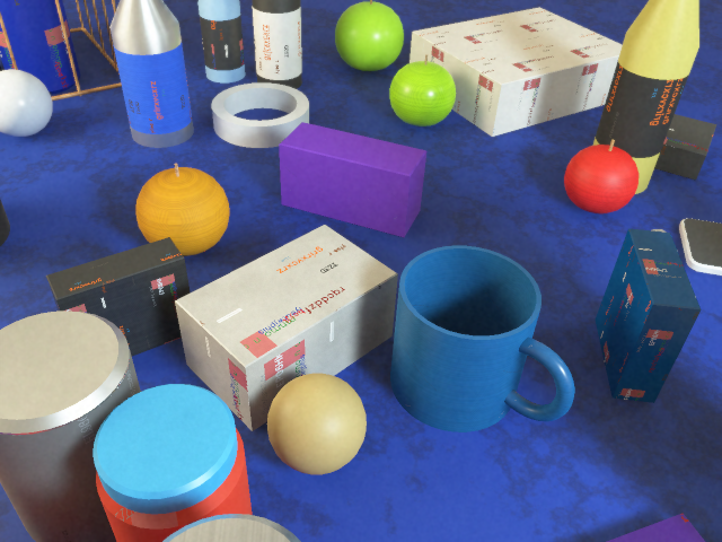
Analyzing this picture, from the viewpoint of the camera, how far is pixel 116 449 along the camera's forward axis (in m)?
0.277

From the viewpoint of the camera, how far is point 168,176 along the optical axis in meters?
0.507

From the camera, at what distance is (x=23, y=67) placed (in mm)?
717

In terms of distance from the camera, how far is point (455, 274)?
1.441 feet

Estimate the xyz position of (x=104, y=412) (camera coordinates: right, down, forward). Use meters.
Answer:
(-0.114, 0.063, 0.296)

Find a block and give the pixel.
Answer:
(352,177)

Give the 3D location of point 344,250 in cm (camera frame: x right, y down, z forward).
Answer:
(-1.1, -1.4, 45.6)

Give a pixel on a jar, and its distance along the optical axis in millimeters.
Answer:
(169,462), 273 millimeters

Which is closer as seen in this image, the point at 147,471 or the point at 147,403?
the point at 147,471

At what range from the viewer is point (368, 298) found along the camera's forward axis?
0.428 metres

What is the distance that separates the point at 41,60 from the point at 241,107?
0.717ft

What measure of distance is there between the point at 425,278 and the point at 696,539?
8.22 inches

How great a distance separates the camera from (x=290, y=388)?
371mm

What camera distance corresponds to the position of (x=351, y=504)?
1.232 feet

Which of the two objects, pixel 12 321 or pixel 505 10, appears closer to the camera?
pixel 12 321

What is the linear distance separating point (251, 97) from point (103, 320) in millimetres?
457

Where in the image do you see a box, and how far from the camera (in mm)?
(520, 67), 707 mm

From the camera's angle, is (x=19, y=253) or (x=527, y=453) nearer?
(x=527, y=453)

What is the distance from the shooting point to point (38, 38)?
0.703 m

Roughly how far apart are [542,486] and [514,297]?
114 millimetres
